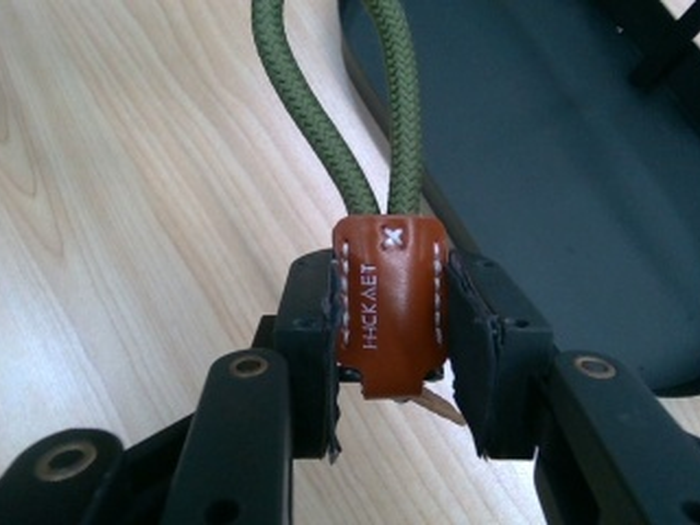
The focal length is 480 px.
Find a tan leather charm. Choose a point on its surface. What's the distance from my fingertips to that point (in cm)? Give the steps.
Where the fingertips would meet: at (389, 289), depth ≈ 11.2 cm
Tan leather charm: at (388, 246), depth ≈ 9.6 cm
Forward = object depth − fingertip depth = 9.6 − 11.2 = -1.6 cm
Right of the fingertips ≈ -0.1 cm
Down from the fingertips ≈ -1.0 cm
Total distance = √(forward² + right² + down²) = √((-1.6)² + (-0.1)² + (-1.0)²) = 1.9 cm
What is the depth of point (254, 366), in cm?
7.2
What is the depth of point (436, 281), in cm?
9.8
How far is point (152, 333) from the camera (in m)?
0.243
